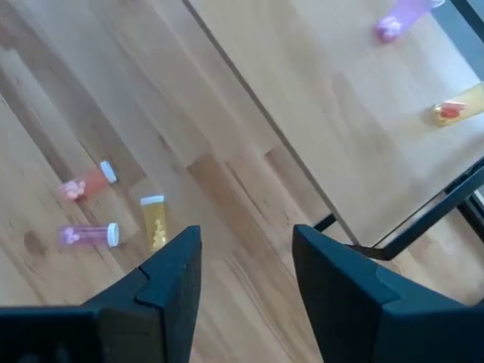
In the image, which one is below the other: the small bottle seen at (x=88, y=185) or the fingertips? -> the fingertips
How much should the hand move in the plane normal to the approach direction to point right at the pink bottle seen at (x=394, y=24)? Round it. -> 14 centimetres right and 8 centimetres up
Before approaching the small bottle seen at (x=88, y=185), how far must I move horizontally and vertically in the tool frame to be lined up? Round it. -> 17 centimetres left and 9 centimetres down
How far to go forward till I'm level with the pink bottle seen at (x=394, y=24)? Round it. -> 22 centimetres
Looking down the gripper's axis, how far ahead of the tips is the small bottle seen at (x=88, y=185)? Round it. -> 27 centimetres
